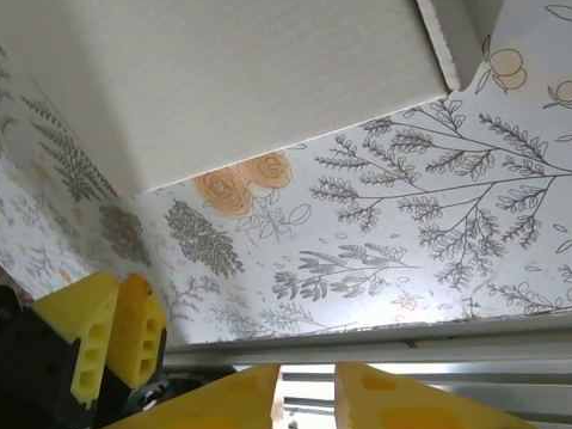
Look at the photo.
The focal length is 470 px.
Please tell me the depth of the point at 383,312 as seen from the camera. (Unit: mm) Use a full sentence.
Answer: The estimated depth of the point at 383,312 from the camera is 252 millimetres.
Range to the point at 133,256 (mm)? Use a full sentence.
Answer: The camera sees the point at 133,256 at a depth of 379 millimetres.
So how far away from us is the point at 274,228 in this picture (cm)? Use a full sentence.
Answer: Measured from the camera, the point at 274,228 is 25.8 centimetres away.
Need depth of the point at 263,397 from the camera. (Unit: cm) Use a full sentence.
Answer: The point at 263,397 lies at roughly 7.5 centimetres from the camera.
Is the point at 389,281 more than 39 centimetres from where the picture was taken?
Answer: no
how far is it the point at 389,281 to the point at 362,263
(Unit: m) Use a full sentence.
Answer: The distance separating the point at 389,281 and the point at 362,263 is roughly 0.016 metres.
